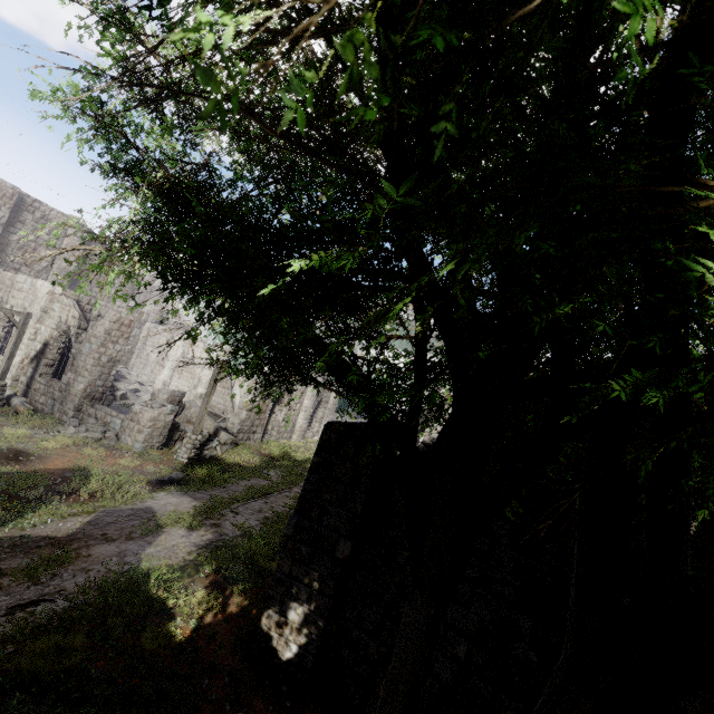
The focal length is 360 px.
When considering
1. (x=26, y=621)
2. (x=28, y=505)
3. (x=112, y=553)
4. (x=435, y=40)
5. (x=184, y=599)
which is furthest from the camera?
(x=28, y=505)

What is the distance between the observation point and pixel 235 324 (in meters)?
3.25

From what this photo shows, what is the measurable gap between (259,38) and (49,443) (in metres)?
16.4

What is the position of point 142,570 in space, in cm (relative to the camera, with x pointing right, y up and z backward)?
(-445, -443, -739)

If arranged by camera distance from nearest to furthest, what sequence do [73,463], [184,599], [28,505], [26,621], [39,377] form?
[26,621], [184,599], [28,505], [73,463], [39,377]

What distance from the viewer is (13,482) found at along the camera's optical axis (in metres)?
10.0

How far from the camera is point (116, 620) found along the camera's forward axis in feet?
21.6

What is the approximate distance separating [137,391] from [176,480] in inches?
698

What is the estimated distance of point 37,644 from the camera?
5.57 meters

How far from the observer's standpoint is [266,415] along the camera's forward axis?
24703 mm

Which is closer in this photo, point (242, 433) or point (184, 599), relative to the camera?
point (184, 599)

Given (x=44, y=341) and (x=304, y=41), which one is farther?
(x=44, y=341)

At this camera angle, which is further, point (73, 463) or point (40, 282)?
point (40, 282)

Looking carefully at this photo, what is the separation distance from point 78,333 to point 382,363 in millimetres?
20841

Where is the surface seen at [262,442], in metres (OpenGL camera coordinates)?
(-6.65, -6.02, -25.19)

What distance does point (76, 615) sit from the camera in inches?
256

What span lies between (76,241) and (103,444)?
22.3 m

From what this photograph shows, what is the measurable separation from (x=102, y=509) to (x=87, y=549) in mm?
1946

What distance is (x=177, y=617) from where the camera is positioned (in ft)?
23.4

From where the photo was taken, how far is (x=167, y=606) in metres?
7.28

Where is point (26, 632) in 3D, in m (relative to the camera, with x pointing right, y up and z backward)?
(-5.39, -4.48, -5.81)

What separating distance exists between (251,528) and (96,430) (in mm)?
9819

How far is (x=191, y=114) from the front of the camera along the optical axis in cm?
546
